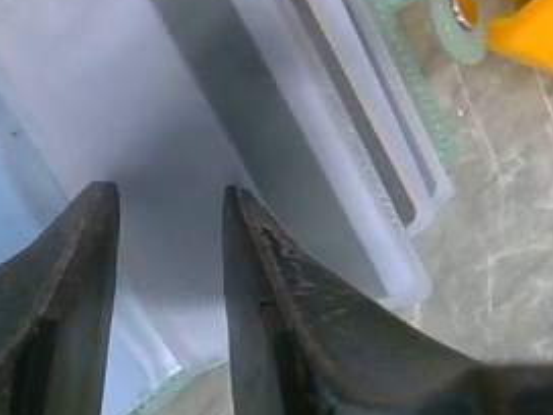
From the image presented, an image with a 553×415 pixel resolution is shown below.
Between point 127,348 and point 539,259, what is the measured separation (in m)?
0.123

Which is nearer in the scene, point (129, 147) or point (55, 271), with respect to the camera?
point (55, 271)

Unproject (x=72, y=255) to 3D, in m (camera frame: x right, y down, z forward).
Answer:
(-0.028, 0.007, 0.108)

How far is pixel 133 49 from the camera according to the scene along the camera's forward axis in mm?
141

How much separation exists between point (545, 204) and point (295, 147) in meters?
0.101

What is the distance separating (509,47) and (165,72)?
7.7cm

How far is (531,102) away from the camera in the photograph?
221mm

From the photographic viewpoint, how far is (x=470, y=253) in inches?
8.75

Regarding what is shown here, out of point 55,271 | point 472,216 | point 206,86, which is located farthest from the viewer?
point 472,216

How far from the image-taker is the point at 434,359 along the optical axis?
0.079 meters

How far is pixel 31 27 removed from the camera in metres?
0.137

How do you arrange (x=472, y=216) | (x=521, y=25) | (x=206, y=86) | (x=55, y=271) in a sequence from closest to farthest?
(x=55, y=271)
(x=206, y=86)
(x=521, y=25)
(x=472, y=216)

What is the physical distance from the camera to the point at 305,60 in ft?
0.511

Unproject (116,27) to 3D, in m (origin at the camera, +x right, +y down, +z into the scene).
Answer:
(-0.029, -0.032, 0.139)

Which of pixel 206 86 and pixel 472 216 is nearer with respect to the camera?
pixel 206 86

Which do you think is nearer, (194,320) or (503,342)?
(194,320)

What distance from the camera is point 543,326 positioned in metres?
0.241

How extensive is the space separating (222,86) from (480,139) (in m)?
0.091

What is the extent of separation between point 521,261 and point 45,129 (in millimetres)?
142

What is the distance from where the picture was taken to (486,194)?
0.723ft

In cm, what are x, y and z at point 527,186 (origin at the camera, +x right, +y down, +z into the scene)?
(6.7, -0.6, 22.7)

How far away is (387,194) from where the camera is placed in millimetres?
169
